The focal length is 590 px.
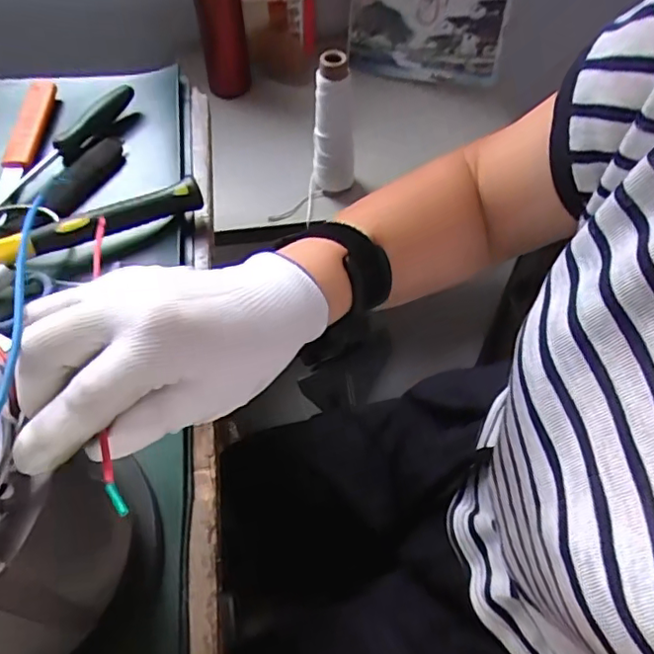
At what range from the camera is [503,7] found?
0.86m

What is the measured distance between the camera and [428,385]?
60.9 cm

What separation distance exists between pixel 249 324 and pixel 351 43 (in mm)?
839

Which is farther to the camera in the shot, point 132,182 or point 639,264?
point 132,182

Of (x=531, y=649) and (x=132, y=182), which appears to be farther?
(x=132, y=182)

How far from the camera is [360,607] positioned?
55.8 cm

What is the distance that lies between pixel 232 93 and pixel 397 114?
47.4 centimetres

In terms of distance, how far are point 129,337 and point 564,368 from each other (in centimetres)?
20.4

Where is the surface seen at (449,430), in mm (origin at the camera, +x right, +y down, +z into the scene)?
(119, 100, 565)

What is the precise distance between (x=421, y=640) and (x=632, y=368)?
34.6cm

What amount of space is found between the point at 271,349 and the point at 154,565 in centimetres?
17.5

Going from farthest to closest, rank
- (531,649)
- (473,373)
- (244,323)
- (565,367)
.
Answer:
1. (473,373)
2. (531,649)
3. (565,367)
4. (244,323)

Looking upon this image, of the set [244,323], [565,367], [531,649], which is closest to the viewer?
[244,323]

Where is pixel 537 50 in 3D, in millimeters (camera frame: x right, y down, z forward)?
(337, -442, 936)

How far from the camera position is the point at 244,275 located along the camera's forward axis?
10.67 inches

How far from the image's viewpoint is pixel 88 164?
0.55 m

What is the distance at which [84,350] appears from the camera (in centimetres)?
22.1

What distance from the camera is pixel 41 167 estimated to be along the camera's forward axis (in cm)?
55.6

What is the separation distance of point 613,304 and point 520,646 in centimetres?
27.1

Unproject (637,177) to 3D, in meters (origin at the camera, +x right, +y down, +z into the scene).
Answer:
(0.139, -0.067, 0.262)

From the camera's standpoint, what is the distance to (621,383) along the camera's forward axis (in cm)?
26.6

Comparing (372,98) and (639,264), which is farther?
(372,98)

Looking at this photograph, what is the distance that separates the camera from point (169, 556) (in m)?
0.35
